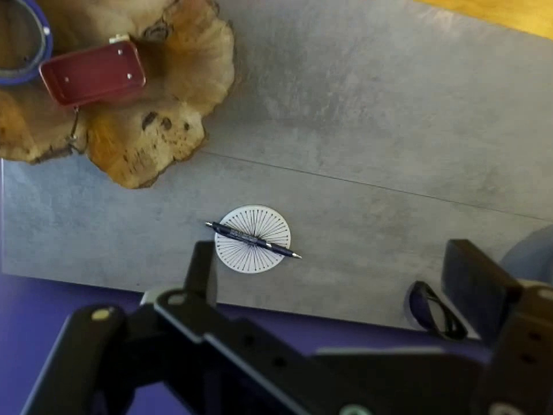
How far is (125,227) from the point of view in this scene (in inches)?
21.54

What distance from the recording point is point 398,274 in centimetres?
64.2

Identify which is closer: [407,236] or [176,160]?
[176,160]

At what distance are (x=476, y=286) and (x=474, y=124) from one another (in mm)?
474

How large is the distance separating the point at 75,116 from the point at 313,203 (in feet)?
1.01

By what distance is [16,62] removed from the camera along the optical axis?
0.43m

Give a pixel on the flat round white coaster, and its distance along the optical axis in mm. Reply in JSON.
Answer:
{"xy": [247, 260], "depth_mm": 588}

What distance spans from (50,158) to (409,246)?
19.23 inches

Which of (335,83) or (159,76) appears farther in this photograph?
(335,83)

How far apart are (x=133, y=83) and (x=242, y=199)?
0.647ft

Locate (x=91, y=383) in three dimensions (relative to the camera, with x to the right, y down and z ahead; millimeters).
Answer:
(-38, 36, 84)

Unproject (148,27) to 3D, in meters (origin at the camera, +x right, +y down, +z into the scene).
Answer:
(-0.130, -0.183, 0.423)

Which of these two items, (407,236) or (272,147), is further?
(407,236)

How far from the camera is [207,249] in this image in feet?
0.49

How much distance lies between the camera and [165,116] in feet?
1.51

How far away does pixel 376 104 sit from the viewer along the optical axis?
52.5cm

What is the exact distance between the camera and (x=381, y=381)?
89 millimetres

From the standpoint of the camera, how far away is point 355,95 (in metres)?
0.52

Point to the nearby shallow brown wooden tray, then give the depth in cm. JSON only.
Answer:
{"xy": [201, 70], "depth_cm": 44.4}
